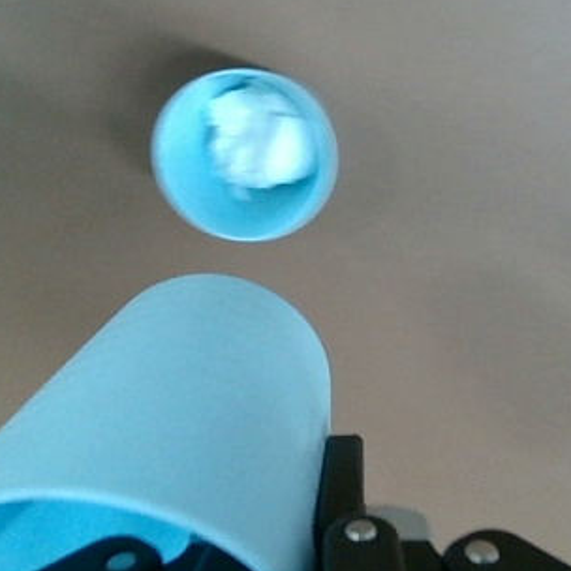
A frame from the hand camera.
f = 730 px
Prompt: Width across the sky-blue cup at [267, 213], please.
1. 8 inches 2. 4 inches 3. 2 inches
Response: 2. 4 inches

Prompt: What is the depth value of the sky-blue cup at [267, 213]?
1. 21 inches 2. 15 inches 3. 7 inches 4. 10 inches
Response: 2. 15 inches

